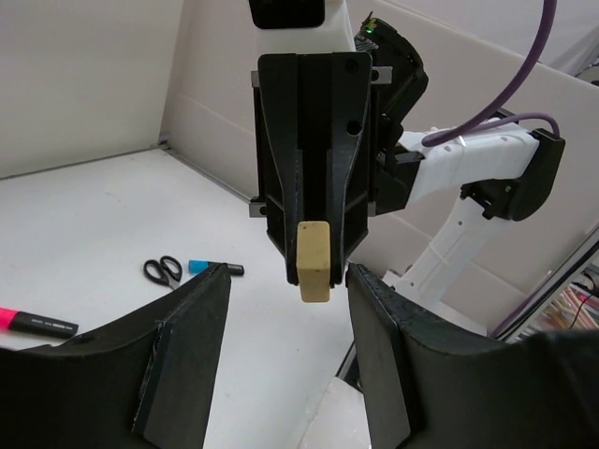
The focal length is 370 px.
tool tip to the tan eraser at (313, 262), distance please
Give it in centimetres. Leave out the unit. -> 1.4
